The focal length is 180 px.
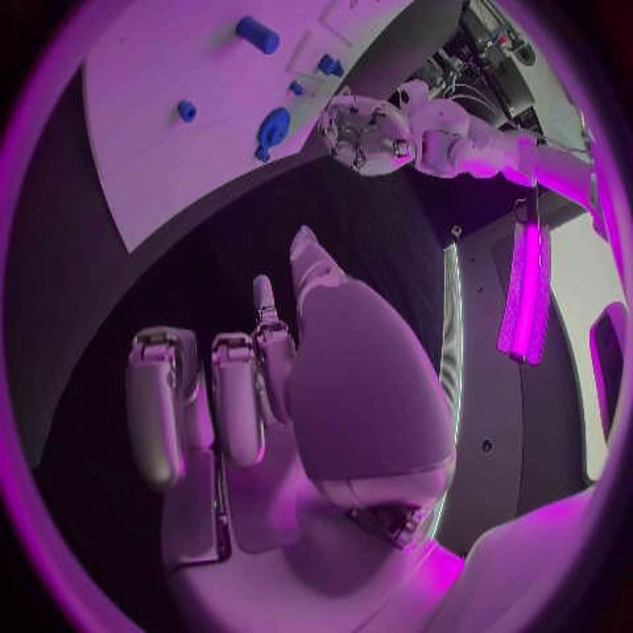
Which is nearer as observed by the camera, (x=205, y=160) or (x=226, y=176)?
(x=205, y=160)

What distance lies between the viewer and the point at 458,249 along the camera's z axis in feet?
6.34

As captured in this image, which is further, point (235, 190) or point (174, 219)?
point (235, 190)

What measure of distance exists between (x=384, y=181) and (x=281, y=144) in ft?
5.58

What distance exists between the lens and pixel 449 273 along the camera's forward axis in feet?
6.04

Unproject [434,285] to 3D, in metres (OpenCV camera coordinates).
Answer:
(1.293, -0.256, 1.597)

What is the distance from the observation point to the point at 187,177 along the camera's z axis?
0.16 m

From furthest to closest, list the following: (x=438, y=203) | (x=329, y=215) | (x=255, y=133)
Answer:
1. (x=438, y=203)
2. (x=329, y=215)
3. (x=255, y=133)

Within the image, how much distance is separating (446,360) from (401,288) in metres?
0.74

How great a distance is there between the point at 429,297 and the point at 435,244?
933mm

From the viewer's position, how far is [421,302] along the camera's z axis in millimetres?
1349

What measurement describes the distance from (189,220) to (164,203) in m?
0.09

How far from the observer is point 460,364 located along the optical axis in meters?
1.19

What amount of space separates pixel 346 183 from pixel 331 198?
0.826ft

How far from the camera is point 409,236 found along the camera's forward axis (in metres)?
1.51

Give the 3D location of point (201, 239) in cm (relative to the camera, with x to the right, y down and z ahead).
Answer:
(-19.8, -11.0, 27.3)

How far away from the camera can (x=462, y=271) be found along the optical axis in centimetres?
172.4

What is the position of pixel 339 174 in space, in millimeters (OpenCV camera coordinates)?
(208, -833, 1146)

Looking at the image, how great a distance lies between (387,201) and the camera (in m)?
1.43

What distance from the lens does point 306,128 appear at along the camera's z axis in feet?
0.95

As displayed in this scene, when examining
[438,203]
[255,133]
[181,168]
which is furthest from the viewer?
[438,203]

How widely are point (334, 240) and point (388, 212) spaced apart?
804mm
